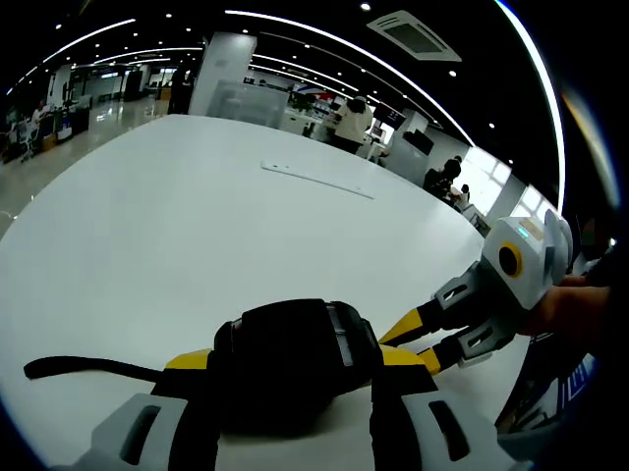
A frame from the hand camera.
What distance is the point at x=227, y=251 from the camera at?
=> 0.207 m
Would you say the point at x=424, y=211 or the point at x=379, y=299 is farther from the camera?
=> The point at x=424, y=211
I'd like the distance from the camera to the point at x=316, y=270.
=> 0.234 m
